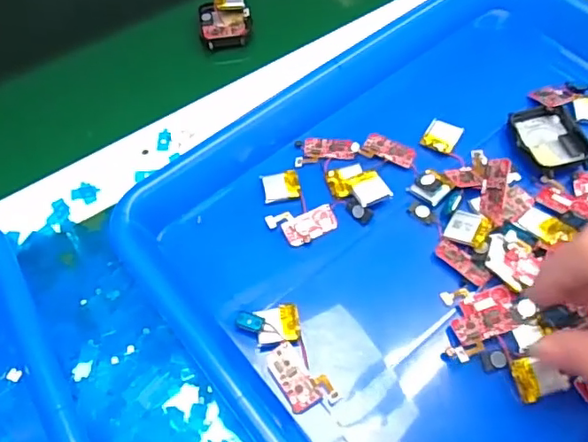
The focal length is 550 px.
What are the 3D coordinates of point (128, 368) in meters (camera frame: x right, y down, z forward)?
(-0.082, 0.073, 0.273)

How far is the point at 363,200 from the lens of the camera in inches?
12.07

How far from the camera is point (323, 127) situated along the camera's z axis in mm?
355

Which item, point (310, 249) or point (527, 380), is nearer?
point (527, 380)

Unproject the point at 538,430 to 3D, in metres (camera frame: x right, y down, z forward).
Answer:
(0.111, 0.095, 0.258)

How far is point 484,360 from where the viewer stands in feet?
0.887

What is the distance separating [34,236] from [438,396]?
9.10 inches

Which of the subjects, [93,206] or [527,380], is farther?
[93,206]

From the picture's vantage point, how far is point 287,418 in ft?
0.853

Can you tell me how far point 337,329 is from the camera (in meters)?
0.279

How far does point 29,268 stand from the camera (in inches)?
11.91

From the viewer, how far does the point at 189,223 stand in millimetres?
308

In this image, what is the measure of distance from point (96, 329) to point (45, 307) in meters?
0.030

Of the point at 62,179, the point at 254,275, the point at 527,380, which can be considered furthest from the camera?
the point at 62,179

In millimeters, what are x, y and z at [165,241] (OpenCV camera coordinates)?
(-71, 11, 305)

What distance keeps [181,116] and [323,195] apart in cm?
10.9

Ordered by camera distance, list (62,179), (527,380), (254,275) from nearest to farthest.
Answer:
(527,380), (254,275), (62,179)

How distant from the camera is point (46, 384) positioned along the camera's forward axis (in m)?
0.266

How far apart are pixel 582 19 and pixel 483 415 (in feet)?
0.882

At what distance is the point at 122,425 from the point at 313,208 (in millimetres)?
146

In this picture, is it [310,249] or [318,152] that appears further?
[318,152]

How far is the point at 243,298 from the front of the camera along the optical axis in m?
0.287

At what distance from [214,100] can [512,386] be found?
0.781 ft
